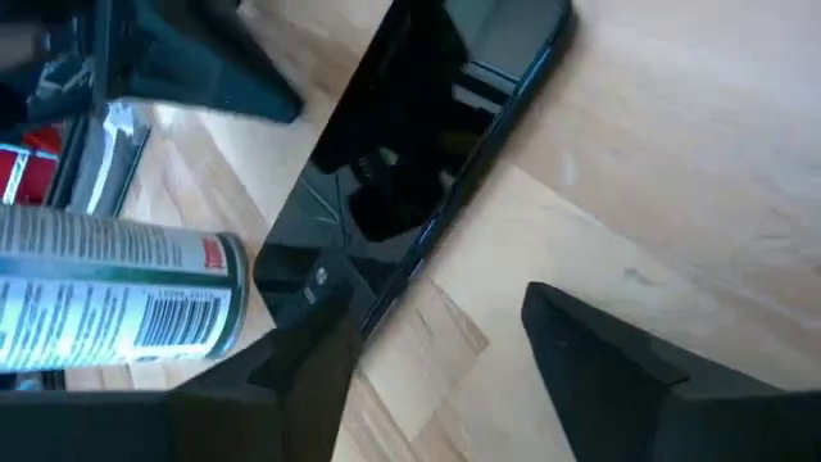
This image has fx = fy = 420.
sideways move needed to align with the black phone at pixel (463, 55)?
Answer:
right: 0.7 cm
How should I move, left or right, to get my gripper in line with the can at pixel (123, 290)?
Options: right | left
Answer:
left
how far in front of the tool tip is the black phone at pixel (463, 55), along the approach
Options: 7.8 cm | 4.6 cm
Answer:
4.6 cm
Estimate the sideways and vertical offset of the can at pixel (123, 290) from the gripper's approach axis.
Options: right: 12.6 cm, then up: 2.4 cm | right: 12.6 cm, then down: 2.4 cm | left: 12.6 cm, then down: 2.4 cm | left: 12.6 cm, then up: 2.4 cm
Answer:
left: 12.6 cm, then down: 2.4 cm
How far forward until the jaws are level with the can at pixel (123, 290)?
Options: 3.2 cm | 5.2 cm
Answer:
5.2 cm
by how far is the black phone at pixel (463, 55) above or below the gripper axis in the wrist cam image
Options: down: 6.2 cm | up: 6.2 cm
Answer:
up: 6.2 cm
